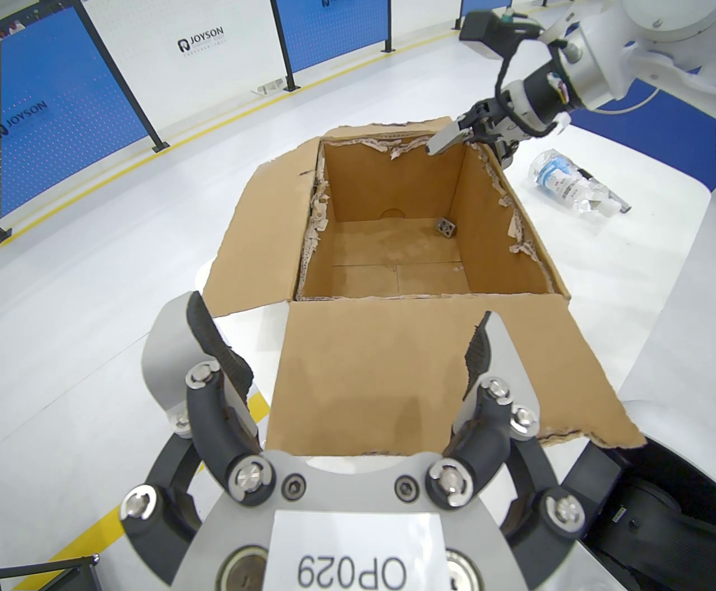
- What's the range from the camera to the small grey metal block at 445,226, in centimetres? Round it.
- Roughly 47 cm from the viewpoint.
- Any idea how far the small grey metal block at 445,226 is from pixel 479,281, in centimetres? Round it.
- The distance is about 14 cm.
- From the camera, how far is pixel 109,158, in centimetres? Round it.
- It's about 208 cm away.
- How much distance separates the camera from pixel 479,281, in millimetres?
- I'd say 378 mm.
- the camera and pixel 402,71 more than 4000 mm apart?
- No
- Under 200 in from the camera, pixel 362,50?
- Yes
